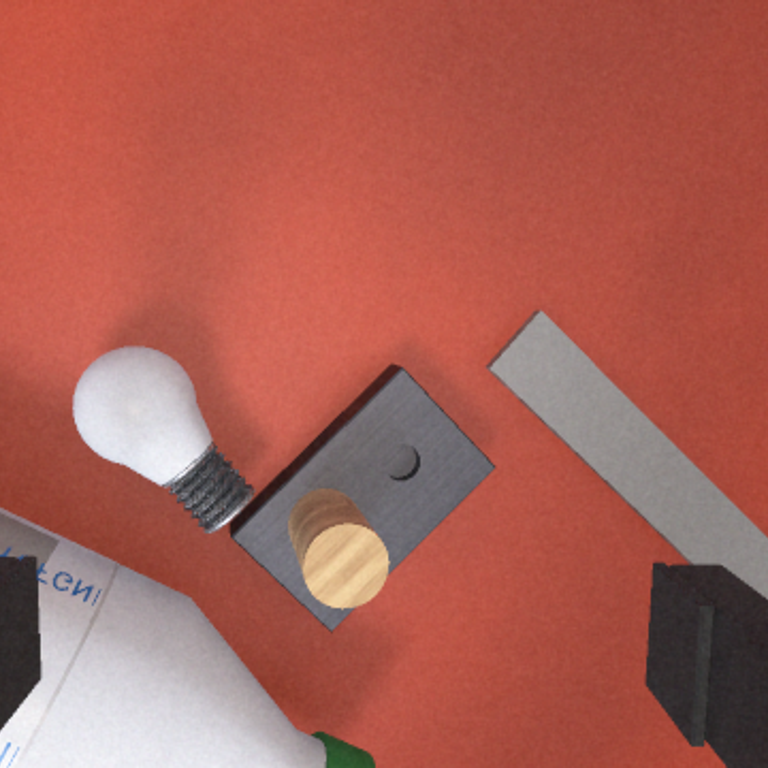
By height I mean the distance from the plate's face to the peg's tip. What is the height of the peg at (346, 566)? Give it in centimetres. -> 3.4
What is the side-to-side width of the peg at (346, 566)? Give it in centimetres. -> 1.9
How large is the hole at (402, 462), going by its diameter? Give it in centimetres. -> 1.0
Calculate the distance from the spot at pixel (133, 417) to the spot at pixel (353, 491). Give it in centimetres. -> 6.0
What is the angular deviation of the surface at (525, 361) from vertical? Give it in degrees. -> 90
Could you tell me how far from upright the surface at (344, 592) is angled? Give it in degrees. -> 90
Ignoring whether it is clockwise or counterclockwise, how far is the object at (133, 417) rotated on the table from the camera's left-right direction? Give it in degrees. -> 51
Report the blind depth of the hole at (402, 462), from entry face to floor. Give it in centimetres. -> 0.5
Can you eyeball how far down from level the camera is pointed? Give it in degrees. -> 76
